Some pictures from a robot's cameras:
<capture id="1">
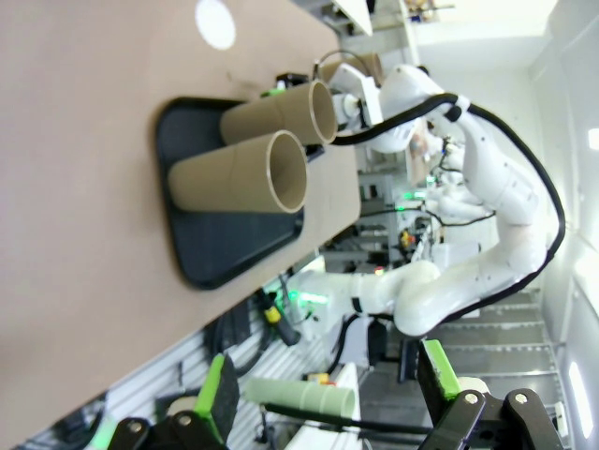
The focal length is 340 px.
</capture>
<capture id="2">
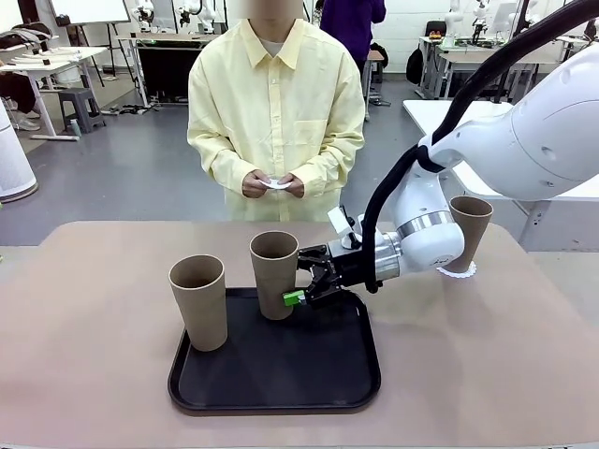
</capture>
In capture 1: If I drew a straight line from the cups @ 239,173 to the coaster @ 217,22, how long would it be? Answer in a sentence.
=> From the cups @ 239,173 to the coaster @ 217,22 it is 32.0 cm.
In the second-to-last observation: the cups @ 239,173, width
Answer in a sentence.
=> The real width of the cups @ 239,173 is roughly 7.4 cm.
